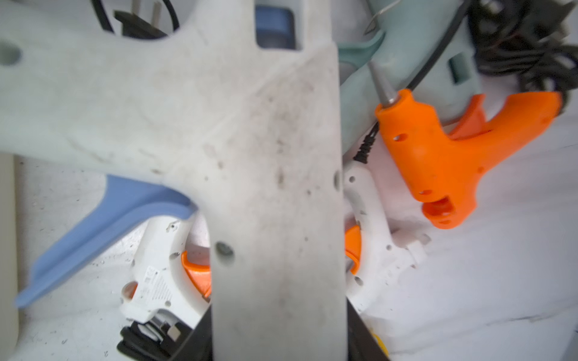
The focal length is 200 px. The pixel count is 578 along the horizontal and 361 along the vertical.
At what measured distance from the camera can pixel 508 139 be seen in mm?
133

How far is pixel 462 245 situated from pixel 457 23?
17.5 cm

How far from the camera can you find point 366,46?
0.454ft

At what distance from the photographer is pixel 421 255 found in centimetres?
16.8

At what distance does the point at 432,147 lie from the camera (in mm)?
119

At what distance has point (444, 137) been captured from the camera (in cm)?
12.1

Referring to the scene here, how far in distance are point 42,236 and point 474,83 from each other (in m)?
0.335

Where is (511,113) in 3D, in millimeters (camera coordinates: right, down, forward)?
(152, -41, 133)

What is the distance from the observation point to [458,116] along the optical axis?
140 millimetres

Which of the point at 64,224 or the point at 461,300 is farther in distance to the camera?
the point at 461,300

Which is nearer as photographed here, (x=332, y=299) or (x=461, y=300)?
(x=332, y=299)

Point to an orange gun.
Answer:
[438,150]

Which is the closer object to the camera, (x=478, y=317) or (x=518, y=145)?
(x=518, y=145)

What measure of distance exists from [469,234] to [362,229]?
0.376 ft

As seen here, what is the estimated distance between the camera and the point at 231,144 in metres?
0.050

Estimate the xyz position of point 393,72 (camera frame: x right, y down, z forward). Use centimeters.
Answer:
(7.3, -6.6, 13.2)

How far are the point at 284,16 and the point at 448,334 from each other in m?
0.293

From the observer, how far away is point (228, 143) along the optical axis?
1.96 inches
